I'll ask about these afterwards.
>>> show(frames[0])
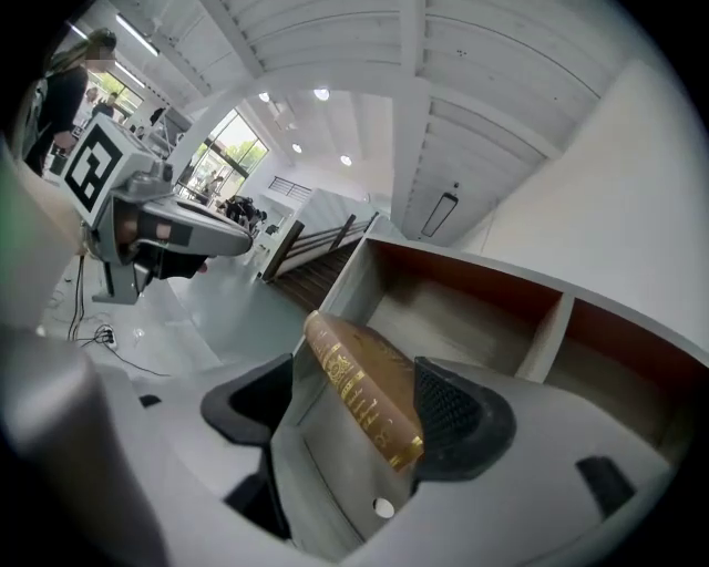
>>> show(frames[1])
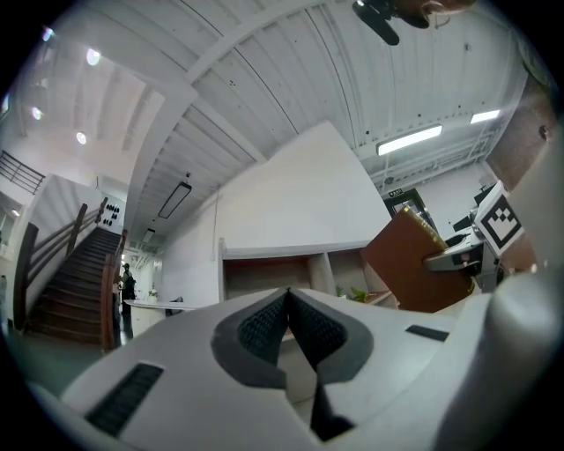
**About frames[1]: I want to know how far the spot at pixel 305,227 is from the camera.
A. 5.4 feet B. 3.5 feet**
B

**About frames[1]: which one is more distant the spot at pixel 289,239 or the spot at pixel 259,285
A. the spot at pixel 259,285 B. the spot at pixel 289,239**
B

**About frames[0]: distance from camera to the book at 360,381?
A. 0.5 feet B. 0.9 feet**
A

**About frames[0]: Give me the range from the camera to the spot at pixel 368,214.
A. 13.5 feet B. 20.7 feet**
B

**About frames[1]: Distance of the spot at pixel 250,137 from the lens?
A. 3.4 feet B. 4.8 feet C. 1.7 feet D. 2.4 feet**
B

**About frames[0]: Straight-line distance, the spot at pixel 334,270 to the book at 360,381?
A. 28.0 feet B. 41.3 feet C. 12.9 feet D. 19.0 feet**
C

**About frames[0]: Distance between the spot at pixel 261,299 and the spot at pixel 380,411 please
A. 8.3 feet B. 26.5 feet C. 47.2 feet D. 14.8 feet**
A

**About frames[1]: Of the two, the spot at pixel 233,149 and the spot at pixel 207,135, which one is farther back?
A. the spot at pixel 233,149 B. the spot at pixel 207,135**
A

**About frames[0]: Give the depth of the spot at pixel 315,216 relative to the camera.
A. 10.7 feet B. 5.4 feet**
A

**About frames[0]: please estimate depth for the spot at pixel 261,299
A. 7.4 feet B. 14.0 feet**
A

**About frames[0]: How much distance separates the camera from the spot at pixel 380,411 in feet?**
0.4 feet.

